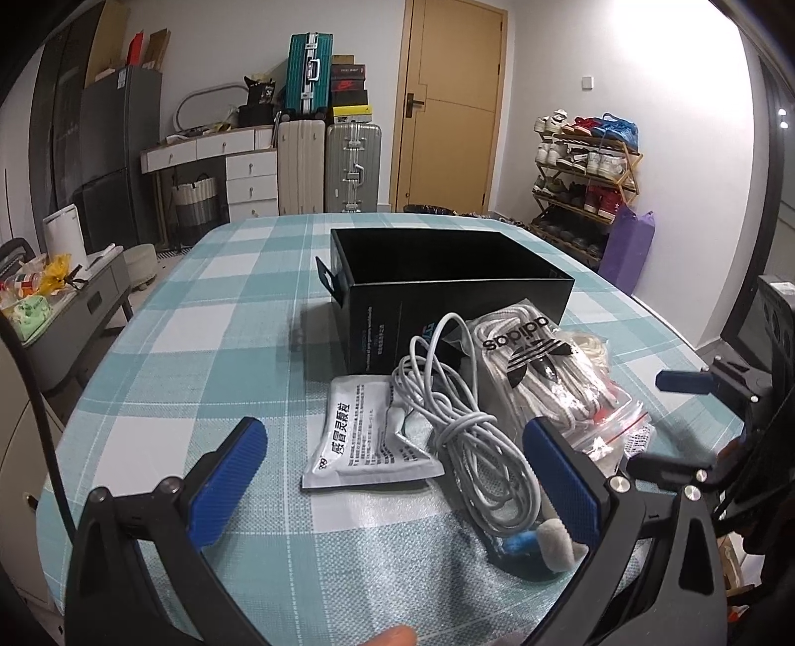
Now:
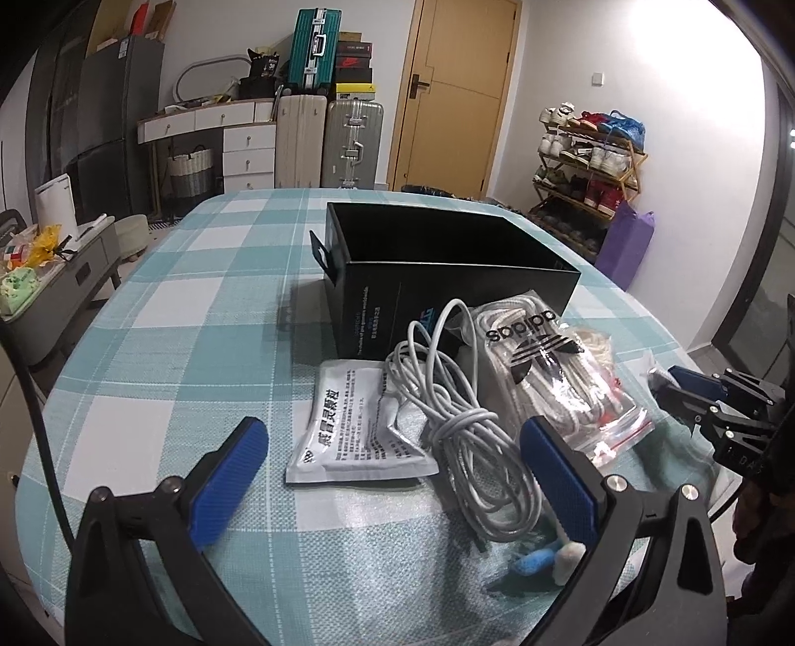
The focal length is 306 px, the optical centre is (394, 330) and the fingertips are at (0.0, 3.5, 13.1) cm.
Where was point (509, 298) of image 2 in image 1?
[503, 308]
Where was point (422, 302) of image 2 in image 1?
[423, 318]
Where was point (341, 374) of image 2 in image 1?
[351, 389]
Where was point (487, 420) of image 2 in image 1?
[486, 423]
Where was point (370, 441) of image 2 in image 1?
[380, 448]
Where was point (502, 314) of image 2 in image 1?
[498, 324]
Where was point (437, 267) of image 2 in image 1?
[434, 285]
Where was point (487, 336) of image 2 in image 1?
[484, 346]
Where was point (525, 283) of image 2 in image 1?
[520, 293]
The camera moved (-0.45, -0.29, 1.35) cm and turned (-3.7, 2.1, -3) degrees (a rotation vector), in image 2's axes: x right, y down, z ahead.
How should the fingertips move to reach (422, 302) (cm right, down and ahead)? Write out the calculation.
In image 1: (423, 318)
Lens distortion: small
With the camera's turn undone = (423, 318) rotated by (3.7, -2.1, 3) degrees = (413, 299)
Disparity in x = 413 - 422 = -9 px, too small to triangulate
Depth ≈ 17.6 cm
Right of the camera = (x - centre x) · depth / focal length = (422 - 394) · 17.6 / 306 = 1.6 cm
Down from the camera = (y - centre y) · depth / focal length = (302 - 330) · 17.6 / 306 = -1.6 cm
Offset = (right, down, depth) - fingertips = (1.6, -1.6, 17.6) - (0.0, 3.5, 13.1) = (1.6, -5.1, 4.5) cm
Between the fingers? no
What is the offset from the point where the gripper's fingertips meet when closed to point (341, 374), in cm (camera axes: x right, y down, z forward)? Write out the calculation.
In image 1: (351, 389)
Lens distortion: small
With the camera's turn undone = (351, 389) rotated by (3.7, -2.1, 3) degrees = (337, 366)
Disparity in y = 366 - 374 = -8 px, too small to triangulate
Depth ≈ 17.5 cm
Right of the camera = (x - centre x) · depth / focal length = (341 - 394) · 17.5 / 306 = -3.0 cm
Down from the camera = (y - centre y) · depth / focal length = (374 - 330) · 17.5 / 306 = 2.5 cm
Offset = (right, down, depth) - fingertips = (-3.0, 2.5, 17.5) - (0.0, 3.5, 13.1) = (-3.0, -1.0, 4.4) cm
Between the fingers? no
